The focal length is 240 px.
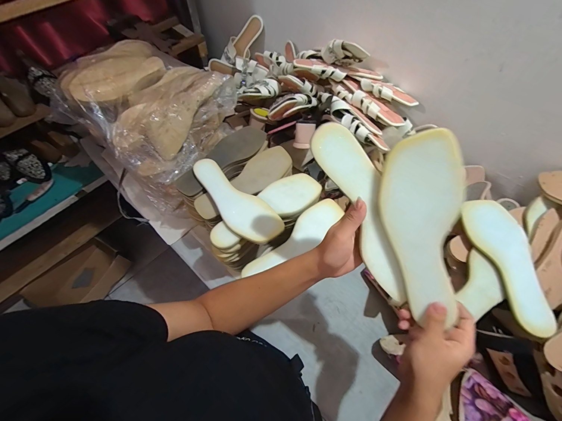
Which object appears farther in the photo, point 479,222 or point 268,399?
point 479,222

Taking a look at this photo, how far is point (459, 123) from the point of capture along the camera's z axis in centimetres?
60.4

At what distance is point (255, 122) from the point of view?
0.730m

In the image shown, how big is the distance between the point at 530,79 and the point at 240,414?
814mm

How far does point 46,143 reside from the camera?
0.941 m

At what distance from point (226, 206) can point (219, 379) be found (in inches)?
11.79

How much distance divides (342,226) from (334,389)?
0.409 meters

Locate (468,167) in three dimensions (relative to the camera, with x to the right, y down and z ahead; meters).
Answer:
(0.499, -0.114, 0.646)

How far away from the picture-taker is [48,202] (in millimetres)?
862

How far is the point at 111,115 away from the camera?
563 mm

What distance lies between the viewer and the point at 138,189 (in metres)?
0.727

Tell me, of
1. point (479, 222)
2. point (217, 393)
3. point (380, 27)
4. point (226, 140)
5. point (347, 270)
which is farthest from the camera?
point (380, 27)

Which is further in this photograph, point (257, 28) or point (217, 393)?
point (257, 28)

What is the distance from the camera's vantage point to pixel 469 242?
47.9 centimetres

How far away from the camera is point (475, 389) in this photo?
452mm

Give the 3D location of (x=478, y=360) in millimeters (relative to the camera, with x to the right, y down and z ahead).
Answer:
(388, 295, 477)

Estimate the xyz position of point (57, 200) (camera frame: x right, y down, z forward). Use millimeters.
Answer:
(-803, -36, 874)

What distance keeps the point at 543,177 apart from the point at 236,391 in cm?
74.9

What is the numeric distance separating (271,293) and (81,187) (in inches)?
37.47

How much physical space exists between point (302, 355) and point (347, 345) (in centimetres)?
10.4

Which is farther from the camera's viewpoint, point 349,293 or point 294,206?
point 349,293

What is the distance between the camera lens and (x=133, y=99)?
577 millimetres

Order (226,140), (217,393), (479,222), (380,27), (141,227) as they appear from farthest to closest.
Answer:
(141,227), (380,27), (226,140), (479,222), (217,393)
